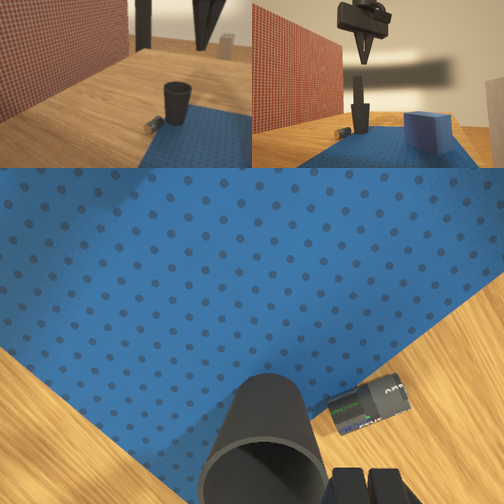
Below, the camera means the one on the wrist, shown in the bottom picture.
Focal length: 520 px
The lateral correction needed for the cup seen at [263, 473] is to the left.
From the lens, the battery seen at [369, 405] is about 12.9 in away.
The cup seen at [263, 473] is at a depth of 12.6 in.
With respect to the fingers, the battery seen at [369, 405] is located on the right.
